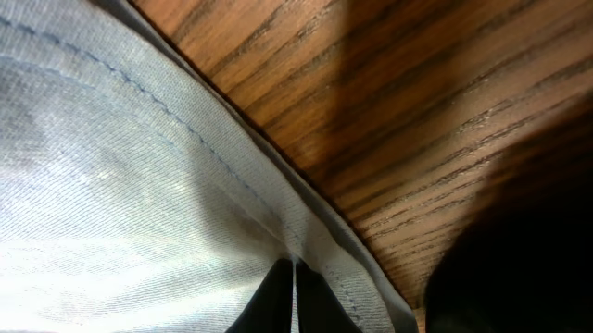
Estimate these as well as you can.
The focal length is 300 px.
Gripper needs to face the grey cloth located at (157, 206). What's the shift across and up/down? A rough figure will do. Tell me briefly. -> Just 4 cm left and 2 cm up.
Estimate how far from the lens the grey cloth is. A rough figure will do. Tell me briefly. -> 9 cm or so.
